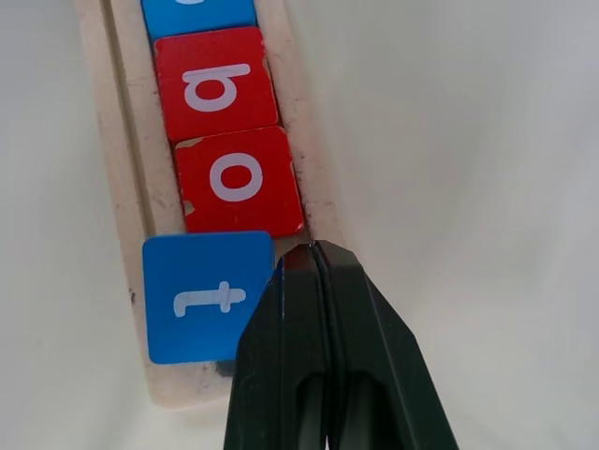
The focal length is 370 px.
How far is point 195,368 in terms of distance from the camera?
0.097 meters

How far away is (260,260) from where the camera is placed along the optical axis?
90mm

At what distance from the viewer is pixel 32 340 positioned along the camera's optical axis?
0.104m

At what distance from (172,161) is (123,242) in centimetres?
2.6

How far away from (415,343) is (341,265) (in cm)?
2.2

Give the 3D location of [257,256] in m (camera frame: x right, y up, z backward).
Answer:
(-0.009, -0.008, -0.090)

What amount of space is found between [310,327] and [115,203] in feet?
0.230

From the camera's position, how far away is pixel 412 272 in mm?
109

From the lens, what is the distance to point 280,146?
0.102 metres

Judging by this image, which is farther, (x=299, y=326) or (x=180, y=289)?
(x=180, y=289)

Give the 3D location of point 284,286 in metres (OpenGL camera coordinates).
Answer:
(-0.002, -0.012, -0.073)

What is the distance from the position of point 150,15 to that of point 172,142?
0.131 ft

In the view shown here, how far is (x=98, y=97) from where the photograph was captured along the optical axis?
0.349ft

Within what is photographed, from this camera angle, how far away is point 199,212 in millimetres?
98

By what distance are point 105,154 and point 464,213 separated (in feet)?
0.353

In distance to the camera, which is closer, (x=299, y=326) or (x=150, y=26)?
(x=299, y=326)

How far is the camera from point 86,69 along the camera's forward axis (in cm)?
11.4

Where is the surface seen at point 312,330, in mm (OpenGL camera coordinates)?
(3, -18, -62)

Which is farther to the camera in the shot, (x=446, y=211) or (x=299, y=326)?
(x=446, y=211)

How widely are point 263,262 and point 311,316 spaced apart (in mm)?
28

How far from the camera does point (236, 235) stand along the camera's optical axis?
90mm
